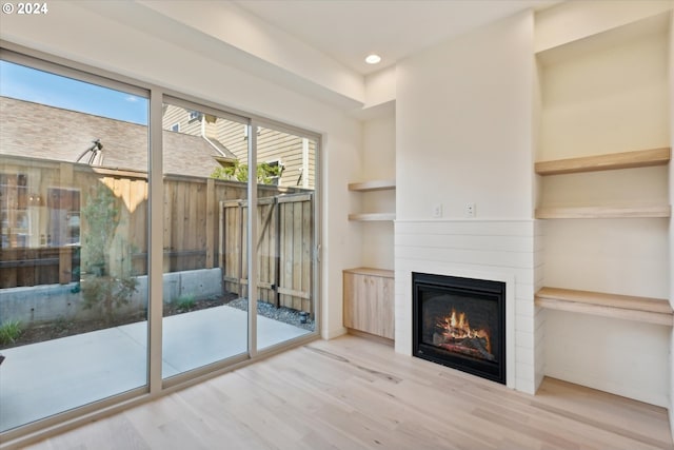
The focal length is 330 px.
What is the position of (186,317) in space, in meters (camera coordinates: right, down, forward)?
(-1.33, 0.82, 2.94)

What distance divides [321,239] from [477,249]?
176 centimetres

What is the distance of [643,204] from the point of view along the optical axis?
2.57 m

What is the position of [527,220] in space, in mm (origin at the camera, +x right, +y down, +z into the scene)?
(1582, -35, 2764)

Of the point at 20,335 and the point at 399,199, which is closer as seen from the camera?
the point at 20,335

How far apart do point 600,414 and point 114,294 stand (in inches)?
146

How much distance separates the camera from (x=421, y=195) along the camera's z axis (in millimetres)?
3402

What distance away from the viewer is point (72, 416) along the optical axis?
2283 millimetres

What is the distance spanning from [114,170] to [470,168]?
2.99m

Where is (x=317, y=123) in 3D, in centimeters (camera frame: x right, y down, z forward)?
(-22, -116, 382)

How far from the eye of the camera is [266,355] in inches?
134

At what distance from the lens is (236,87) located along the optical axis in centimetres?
307

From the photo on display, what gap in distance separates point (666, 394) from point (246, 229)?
3696 mm

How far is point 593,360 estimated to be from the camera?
2.80m

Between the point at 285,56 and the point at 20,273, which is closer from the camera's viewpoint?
the point at 20,273

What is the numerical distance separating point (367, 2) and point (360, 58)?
2.86 feet

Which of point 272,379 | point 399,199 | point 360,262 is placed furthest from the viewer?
point 360,262

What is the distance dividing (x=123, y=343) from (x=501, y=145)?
11.5ft

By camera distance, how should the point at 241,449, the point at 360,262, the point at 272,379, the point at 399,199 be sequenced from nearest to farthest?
the point at 241,449 → the point at 272,379 → the point at 399,199 → the point at 360,262

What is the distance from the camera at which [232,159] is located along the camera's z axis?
321cm

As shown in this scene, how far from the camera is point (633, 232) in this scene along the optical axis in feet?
8.69

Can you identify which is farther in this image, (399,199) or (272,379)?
(399,199)

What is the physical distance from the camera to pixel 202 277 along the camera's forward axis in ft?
9.90
